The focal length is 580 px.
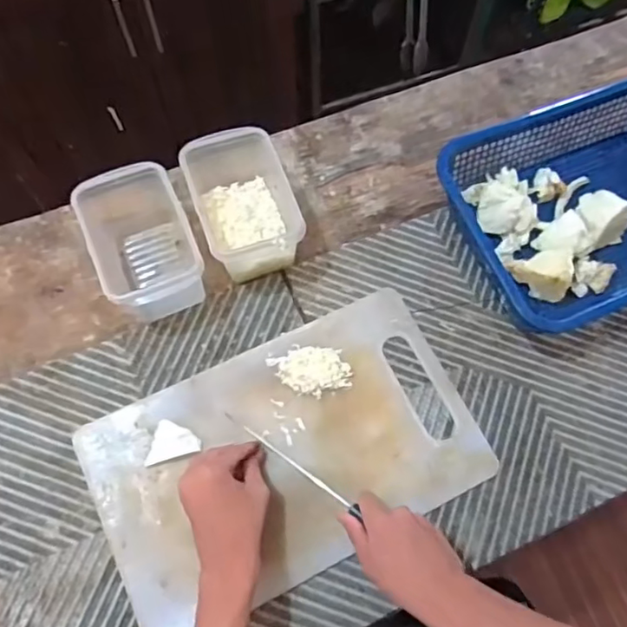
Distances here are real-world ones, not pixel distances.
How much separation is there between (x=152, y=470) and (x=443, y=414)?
1.054ft

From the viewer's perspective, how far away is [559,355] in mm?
656

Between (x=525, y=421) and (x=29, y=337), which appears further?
(x=29, y=337)

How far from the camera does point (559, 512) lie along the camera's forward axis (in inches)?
23.34

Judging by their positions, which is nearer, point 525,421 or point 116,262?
point 525,421

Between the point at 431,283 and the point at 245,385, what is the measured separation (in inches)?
9.96

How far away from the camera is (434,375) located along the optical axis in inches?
25.46

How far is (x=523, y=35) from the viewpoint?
154.1 cm

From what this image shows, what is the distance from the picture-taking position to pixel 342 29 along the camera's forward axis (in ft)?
5.21

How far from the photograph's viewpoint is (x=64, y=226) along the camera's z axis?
2.413 feet

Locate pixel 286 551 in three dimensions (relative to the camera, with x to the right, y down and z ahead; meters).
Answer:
(-0.026, 0.247, 0.581)

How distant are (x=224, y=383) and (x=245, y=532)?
7.09 inches

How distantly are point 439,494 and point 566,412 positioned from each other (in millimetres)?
180

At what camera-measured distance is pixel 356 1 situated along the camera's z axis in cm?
153.2

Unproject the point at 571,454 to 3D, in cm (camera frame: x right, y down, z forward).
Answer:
(28.9, 15.9, 61.4)

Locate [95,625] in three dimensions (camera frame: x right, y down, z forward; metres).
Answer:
(-0.211, 0.308, 0.561)

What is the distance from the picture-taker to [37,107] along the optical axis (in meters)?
1.34

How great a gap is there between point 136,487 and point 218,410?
0.11 metres

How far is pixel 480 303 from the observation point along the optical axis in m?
0.69

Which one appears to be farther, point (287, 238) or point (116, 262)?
point (116, 262)

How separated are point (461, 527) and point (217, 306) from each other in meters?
0.37
